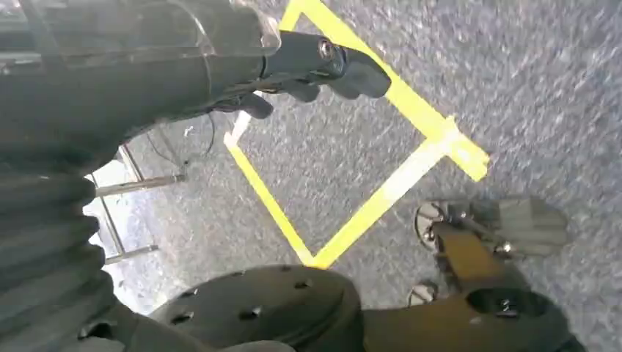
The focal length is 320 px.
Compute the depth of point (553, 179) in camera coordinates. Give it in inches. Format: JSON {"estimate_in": 12.3}
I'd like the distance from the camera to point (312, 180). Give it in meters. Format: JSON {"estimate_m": 0.508}
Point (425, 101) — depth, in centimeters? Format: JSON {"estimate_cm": 38.9}
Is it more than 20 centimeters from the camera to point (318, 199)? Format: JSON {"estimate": true}
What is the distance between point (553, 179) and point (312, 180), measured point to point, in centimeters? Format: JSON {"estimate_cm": 31.3}
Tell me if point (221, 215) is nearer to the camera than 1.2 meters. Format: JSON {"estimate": true}
